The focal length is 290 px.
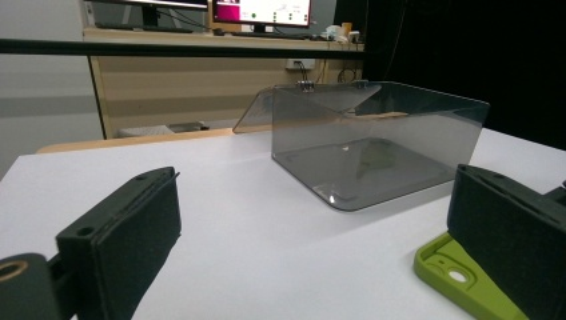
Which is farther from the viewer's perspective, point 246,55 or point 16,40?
point 246,55

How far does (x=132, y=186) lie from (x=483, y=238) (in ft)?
0.318

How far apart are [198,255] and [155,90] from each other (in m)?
1.326

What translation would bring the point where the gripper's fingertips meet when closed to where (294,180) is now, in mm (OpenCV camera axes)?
(3, 18, 235)

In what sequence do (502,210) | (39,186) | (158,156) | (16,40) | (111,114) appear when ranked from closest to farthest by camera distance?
1. (502,210)
2. (39,186)
3. (158,156)
4. (16,40)
5. (111,114)

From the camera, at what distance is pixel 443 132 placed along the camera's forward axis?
31.9 centimetres

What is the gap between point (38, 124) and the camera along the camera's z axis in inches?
46.65

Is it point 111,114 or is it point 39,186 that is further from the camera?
point 111,114

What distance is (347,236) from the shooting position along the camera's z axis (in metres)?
0.258

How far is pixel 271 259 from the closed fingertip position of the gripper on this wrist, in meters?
0.134

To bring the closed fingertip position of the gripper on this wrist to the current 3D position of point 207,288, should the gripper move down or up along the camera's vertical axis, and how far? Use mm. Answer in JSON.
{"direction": "down", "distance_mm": 81}

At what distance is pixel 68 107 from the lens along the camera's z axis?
120.7cm

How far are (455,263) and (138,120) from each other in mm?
1458

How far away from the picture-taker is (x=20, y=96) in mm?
1123

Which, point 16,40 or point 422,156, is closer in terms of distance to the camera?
point 422,156

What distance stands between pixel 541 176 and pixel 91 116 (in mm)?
1492

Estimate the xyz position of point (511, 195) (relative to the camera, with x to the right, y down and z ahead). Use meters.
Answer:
(0.057, 0.009, 0.072)

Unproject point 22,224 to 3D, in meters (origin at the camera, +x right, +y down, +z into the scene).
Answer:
(-0.223, 0.055, 0.245)

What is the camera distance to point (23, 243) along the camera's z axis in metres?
0.224

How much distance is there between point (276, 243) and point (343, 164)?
94mm

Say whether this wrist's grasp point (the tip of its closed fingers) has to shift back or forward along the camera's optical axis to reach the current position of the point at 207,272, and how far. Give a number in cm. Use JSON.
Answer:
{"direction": "forward", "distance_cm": 9.7}

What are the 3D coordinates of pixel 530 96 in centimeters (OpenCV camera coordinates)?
(100.0, -25.6, 116.4)

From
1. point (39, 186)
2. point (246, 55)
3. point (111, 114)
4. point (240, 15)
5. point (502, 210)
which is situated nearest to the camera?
point (502, 210)

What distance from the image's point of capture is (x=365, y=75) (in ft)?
5.169

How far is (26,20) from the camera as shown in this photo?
1.030 metres

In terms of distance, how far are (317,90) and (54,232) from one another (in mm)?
338

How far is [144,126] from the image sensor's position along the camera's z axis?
1418mm
